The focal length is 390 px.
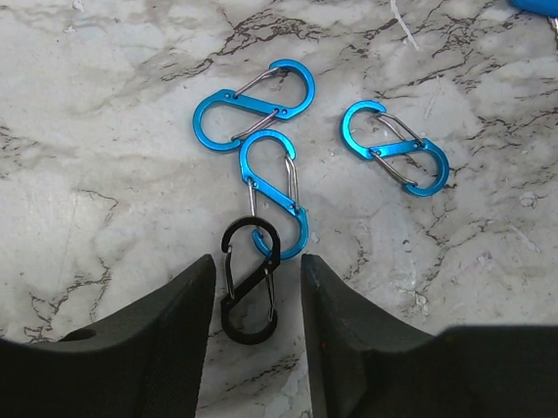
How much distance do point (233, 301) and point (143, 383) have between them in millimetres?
88

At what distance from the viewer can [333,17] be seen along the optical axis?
16.0 centimetres

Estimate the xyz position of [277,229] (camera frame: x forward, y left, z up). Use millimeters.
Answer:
(156, 1, -8)

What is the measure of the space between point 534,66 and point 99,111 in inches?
7.36

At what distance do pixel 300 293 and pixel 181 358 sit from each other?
2.91 inches

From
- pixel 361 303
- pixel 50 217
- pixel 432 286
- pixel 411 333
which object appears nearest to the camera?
pixel 411 333

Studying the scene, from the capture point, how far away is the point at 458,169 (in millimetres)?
167

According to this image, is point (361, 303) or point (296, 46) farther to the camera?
point (296, 46)

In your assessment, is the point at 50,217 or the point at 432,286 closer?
the point at 50,217

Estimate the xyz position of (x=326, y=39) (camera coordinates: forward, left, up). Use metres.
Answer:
(0.159, -0.020, 0.070)

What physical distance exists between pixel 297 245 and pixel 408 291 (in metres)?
0.053

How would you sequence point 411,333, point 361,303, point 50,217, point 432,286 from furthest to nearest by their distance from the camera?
1. point 432,286
2. point 50,217
3. point 361,303
4. point 411,333

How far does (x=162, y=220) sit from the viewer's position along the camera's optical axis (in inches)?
5.89

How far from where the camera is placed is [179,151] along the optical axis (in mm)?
151

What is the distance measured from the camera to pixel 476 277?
0.168 m

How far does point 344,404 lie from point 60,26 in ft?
0.529

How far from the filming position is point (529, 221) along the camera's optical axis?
17.1 centimetres

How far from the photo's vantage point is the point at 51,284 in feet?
0.472

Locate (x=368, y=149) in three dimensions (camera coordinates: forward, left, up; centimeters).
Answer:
(15.6, -3.6, 2.4)

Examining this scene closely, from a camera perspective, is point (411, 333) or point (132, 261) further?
point (132, 261)

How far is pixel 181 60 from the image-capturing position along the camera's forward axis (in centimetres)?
15.1

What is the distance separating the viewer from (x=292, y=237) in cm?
15.6

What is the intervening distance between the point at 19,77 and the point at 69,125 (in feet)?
0.083
